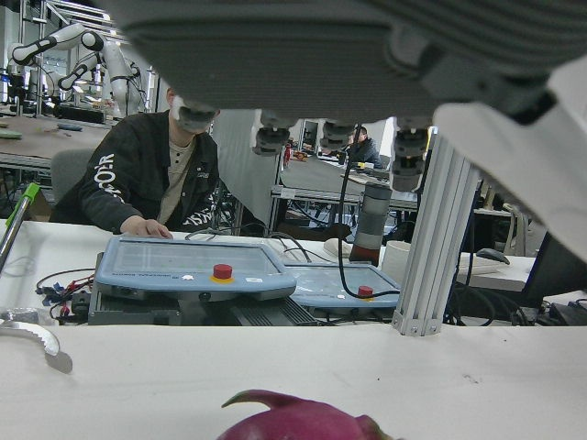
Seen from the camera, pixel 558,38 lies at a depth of 6.5 centimetres.
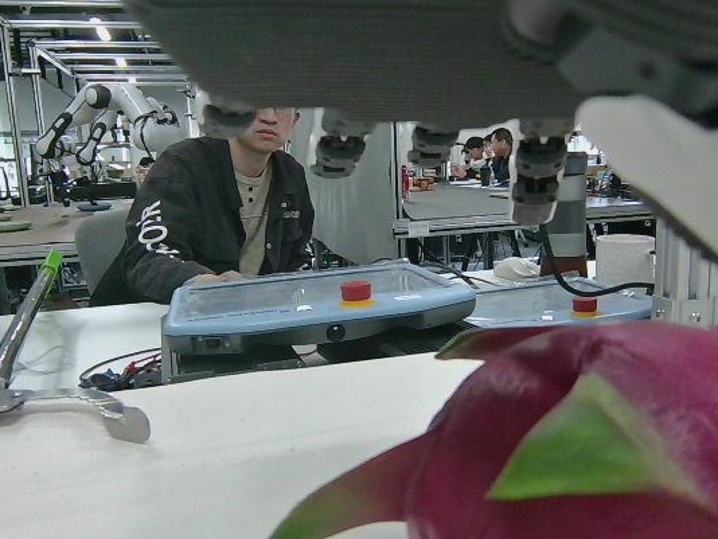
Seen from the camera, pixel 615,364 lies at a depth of 14.5 centimetres.
